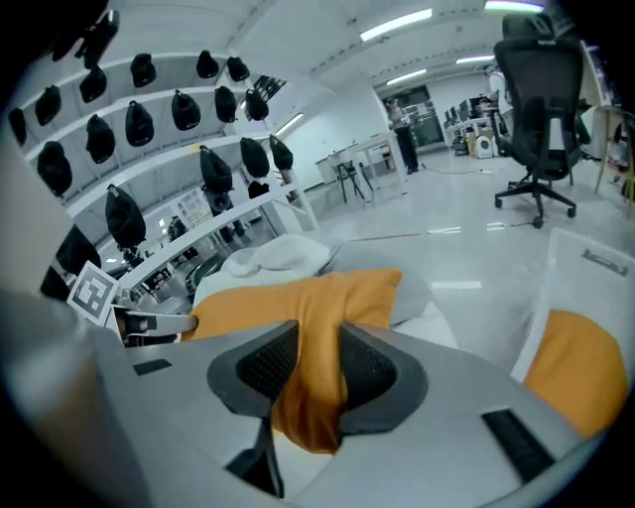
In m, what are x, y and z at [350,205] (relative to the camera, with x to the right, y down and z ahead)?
(0.471, -0.642, 2.201)

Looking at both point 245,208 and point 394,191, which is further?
point 394,191

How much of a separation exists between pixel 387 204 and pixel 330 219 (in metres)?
0.760

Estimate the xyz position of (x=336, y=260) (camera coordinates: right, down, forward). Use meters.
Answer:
(0.041, 0.029, 0.354)

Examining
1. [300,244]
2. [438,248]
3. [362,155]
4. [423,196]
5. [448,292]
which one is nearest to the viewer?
[300,244]

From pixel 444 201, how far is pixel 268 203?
1.693 metres

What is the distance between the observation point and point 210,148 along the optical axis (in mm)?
609

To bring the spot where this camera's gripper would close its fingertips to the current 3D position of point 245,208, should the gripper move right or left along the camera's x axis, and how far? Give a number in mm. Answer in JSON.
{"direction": "left", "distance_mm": 408}

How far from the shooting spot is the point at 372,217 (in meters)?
1.477

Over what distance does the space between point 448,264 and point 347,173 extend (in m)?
2.002

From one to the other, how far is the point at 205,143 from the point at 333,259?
88.0 cm

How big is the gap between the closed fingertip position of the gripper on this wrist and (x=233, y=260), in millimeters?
501

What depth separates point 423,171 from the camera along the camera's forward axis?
2.365 metres

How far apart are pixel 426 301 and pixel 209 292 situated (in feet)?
2.318

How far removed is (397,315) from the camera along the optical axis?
250mm

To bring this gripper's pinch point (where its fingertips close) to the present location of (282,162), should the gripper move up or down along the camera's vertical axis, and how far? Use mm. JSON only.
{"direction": "up", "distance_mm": 658}

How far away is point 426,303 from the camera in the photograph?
23.5cm

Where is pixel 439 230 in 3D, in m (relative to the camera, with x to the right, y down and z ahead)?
(0.788, -0.116, 0.838)

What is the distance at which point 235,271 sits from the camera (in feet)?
1.600

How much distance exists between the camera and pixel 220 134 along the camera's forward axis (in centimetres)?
112.0

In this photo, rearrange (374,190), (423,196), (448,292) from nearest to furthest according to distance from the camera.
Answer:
(448,292)
(423,196)
(374,190)

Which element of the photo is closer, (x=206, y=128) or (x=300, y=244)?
(x=300, y=244)

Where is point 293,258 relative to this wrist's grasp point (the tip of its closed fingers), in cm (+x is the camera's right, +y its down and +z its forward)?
(-6.3, -2.6, 28.7)

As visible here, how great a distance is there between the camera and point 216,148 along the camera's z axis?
66.0cm

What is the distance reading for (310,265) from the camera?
1.230 feet

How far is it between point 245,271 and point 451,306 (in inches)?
30.49

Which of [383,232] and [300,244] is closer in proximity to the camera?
[300,244]
